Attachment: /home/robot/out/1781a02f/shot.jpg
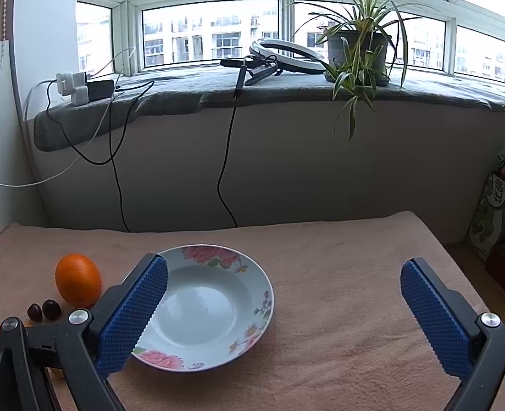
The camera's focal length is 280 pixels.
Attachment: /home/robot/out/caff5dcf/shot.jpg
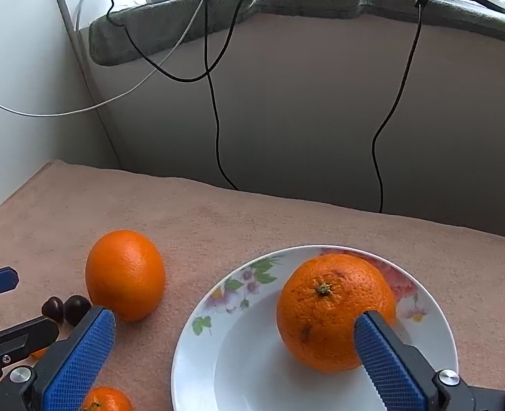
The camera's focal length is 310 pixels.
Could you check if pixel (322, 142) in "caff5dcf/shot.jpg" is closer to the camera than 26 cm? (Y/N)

N

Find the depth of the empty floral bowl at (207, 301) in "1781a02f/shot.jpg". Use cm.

~31.8 cm

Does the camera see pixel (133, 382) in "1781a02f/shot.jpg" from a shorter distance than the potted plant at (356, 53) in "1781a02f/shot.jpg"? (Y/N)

Y

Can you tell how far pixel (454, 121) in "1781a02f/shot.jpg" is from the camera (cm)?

~49.8 cm

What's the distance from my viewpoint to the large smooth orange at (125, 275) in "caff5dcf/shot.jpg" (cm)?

~19.7 cm

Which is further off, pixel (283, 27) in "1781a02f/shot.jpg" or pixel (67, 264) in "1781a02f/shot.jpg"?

pixel (283, 27) in "1781a02f/shot.jpg"

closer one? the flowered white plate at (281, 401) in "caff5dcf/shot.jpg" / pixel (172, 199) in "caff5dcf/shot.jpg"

the flowered white plate at (281, 401) in "caff5dcf/shot.jpg"

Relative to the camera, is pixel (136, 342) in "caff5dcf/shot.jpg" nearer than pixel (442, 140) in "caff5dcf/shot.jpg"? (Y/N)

Y

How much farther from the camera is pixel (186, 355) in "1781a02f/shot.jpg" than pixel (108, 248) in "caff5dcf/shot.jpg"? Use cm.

3.4 cm

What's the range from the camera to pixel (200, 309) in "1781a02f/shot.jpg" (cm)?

~30.9 cm

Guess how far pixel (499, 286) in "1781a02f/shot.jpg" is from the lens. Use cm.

~51.8 cm

